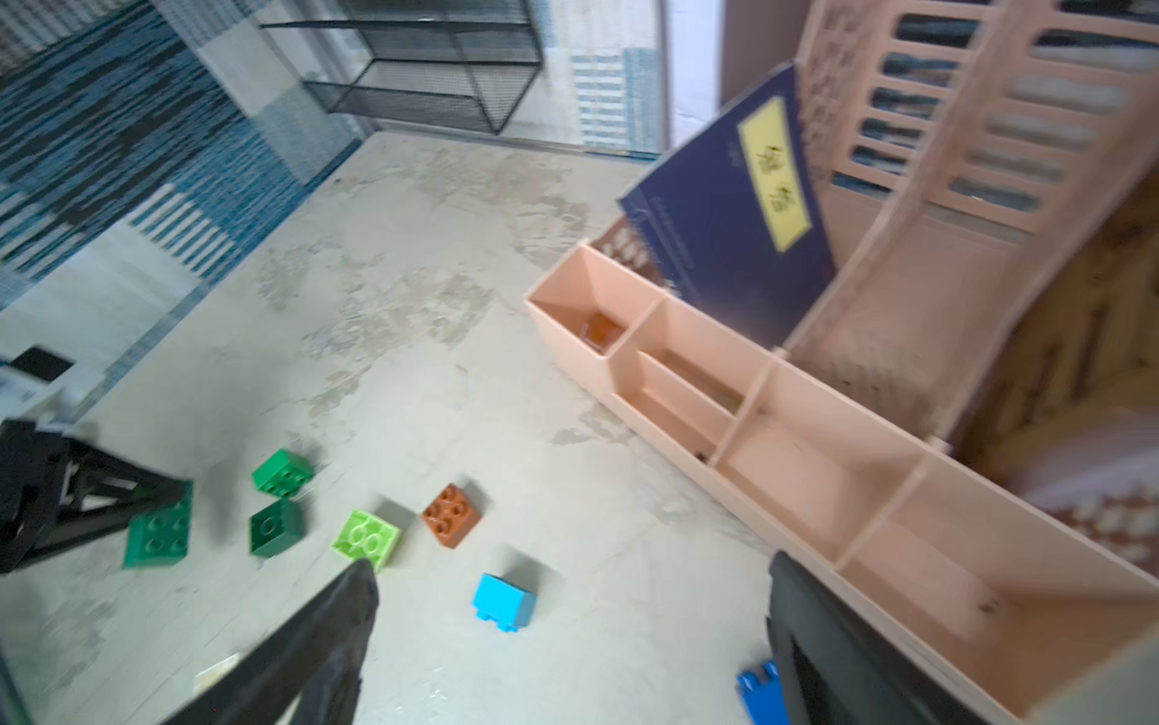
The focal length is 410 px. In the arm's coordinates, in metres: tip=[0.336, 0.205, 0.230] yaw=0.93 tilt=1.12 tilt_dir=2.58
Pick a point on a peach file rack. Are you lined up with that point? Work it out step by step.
Peach file rack: pixel (1020, 612)
Spot straight below the gripper: (632, 656)
Error right in the picture ≈ 0.209 m
Error up in the picture ≈ 0.015 m
Picture right, in the arm's axes = (cos(yaw), sin(yaw)) = (cos(0.93), sin(0.93)) = (0.598, 0.802)
Picture up, in the arm's axes = (-sin(yaw), cos(yaw)) = (-0.802, 0.598)
Move = error right × picture right + error up × picture up = 0.209 × (0.598, 0.802) + 0.015 × (-0.802, 0.598) = (0.113, 0.177) m
New position = tip + move = (0.336, 0.205) + (0.113, 0.177) = (0.449, 0.382) m
Distance to move = √(0.113² + 0.177²) = 0.210 m
Lined up (within 0.02 m)? 0.210 ≥ 0.02, so no
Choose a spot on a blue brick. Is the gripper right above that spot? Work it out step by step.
Blue brick: pixel (504, 605)
Spot straight below the gripper: (632, 656)
Error right in the picture ≈ -0.077 m
Error up in the picture ≈ 0.023 m
Picture right, in the arm's axes = (cos(yaw), sin(yaw)) = (cos(0.93), sin(0.93)) = (0.598, 0.802)
Picture up, in the arm's axes = (-sin(yaw), cos(yaw)) = (-0.802, 0.598)
Move = error right × picture right + error up × picture up = -0.077 × (0.598, 0.802) + 0.023 × (-0.802, 0.598) = (-0.064, -0.048) m
New position = tip + move = (0.336, 0.205) + (-0.064, -0.048) = (0.272, 0.157) m
Distance to move = √((-0.064)² + (-0.048)²) = 0.080 m
Lined up (within 0.02 m)? 0.080 ≥ 0.02, so no
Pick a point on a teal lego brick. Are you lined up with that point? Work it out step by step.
Teal lego brick: pixel (275, 524)
Spot straight below the gripper: (632, 656)
Error right in the picture ≈ -0.285 m
Error up in the picture ≈ 0.084 m
Picture right, in the arm's axes = (cos(yaw), sin(yaw)) = (cos(0.93), sin(0.93)) = (0.598, 0.802)
Picture up, in the arm's axes = (-sin(yaw), cos(yaw)) = (-0.802, 0.598)
Move = error right × picture right + error up × picture up = -0.285 × (0.598, 0.802) + 0.084 × (-0.802, 0.598) = (-0.238, -0.178) m
New position = tip + move = (0.336, 0.205) + (-0.238, -0.178) = (0.098, 0.027) m
Distance to move = √((-0.238)² + (-0.178)²) = 0.297 m
Lined up (within 0.02 m)? 0.297 ≥ 0.02, so no
